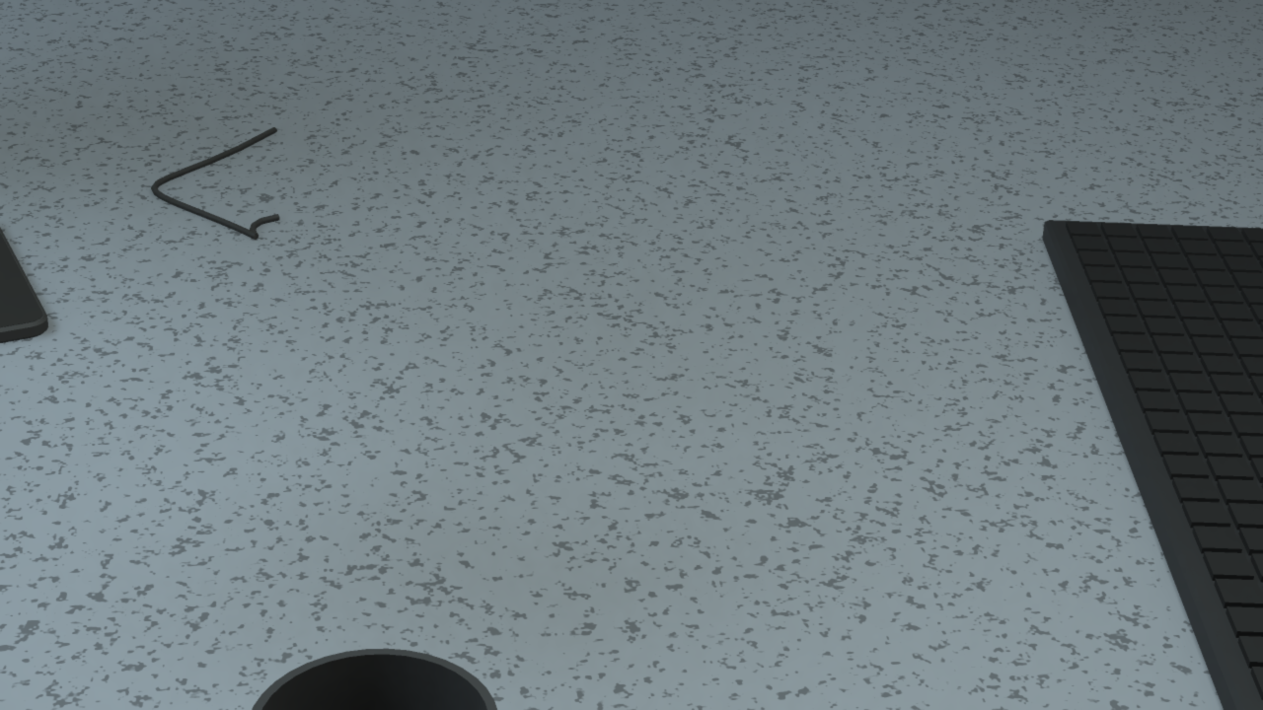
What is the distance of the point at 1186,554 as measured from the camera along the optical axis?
0.810 metres

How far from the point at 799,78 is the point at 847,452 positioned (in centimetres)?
48.2

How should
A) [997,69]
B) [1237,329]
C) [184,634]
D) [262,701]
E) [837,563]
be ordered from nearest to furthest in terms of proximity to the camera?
[262,701] < [184,634] < [837,563] < [1237,329] < [997,69]

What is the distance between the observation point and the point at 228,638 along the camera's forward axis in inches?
30.04

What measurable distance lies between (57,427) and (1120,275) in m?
0.530

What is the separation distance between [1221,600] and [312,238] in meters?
0.523

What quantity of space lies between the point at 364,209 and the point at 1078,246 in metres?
0.387

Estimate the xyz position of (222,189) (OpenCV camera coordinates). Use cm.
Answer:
(-22.9, -9.3, 113.5)

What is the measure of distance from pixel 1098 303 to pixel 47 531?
20.24 inches

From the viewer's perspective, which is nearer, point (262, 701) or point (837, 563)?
point (262, 701)

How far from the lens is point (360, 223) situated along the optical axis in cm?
110.1

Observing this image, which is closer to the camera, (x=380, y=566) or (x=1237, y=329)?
(x=380, y=566)

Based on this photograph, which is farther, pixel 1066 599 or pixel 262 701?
pixel 1066 599

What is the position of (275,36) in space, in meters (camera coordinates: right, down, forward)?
(-0.240, -0.214, 1.365)

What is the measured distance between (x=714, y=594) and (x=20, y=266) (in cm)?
43.1

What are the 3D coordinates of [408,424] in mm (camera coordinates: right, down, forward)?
(-100, 31, 910)

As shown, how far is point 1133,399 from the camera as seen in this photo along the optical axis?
0.923 metres

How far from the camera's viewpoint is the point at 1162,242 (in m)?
1.072

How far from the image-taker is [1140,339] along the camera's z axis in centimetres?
97.0

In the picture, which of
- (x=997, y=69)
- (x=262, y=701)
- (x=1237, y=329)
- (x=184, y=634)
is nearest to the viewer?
(x=262, y=701)

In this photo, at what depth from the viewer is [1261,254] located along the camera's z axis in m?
1.062

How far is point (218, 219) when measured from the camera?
3.583 feet

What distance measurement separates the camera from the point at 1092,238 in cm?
107.4
